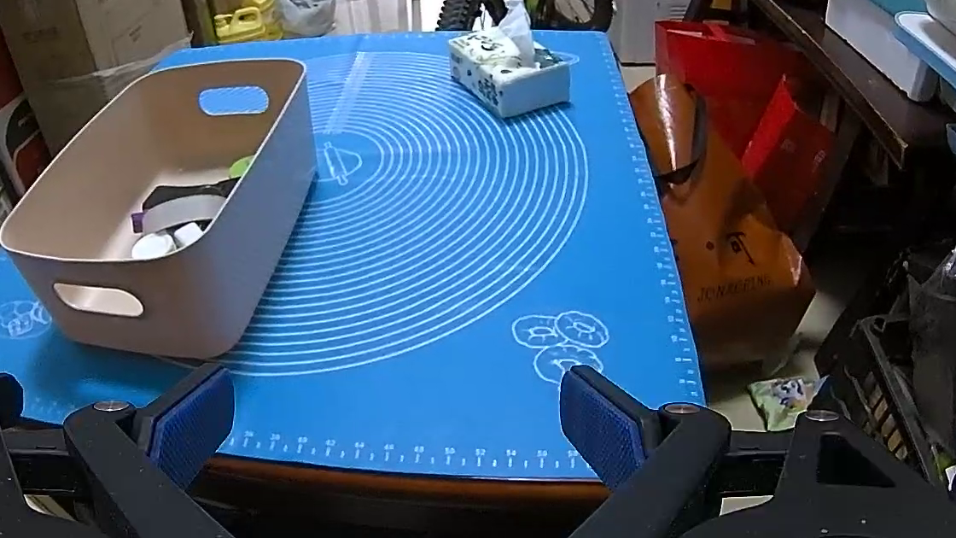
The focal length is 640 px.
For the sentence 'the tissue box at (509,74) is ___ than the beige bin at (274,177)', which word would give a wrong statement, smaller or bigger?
bigger
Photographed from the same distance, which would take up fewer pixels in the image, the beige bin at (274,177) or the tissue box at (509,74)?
the tissue box
